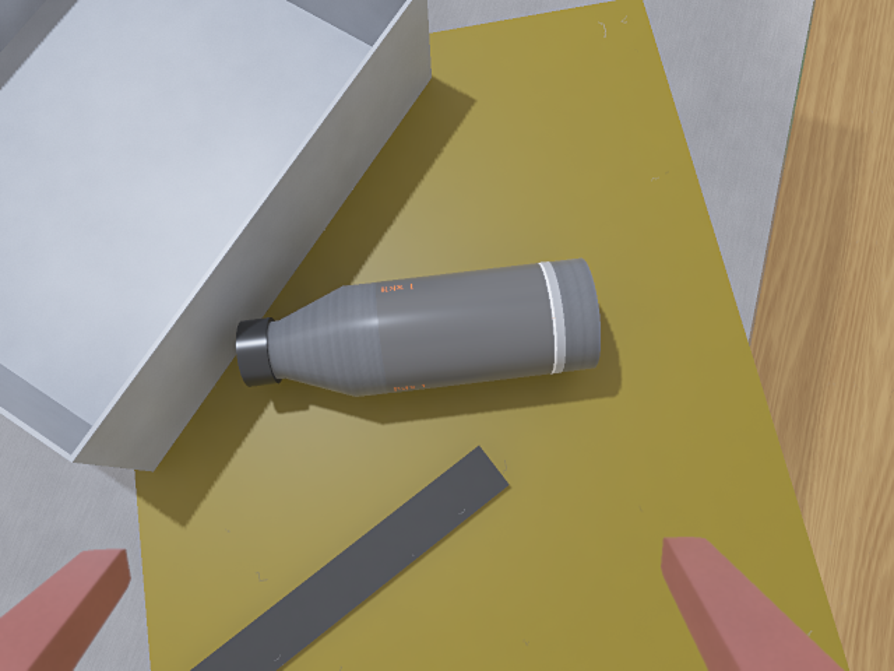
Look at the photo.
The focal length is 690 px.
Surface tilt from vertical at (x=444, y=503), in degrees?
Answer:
90
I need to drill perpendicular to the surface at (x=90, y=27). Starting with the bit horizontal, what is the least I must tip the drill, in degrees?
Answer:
90
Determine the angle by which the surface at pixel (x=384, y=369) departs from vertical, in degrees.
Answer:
43
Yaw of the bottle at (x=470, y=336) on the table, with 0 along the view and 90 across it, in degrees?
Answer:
86
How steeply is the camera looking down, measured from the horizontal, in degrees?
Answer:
76
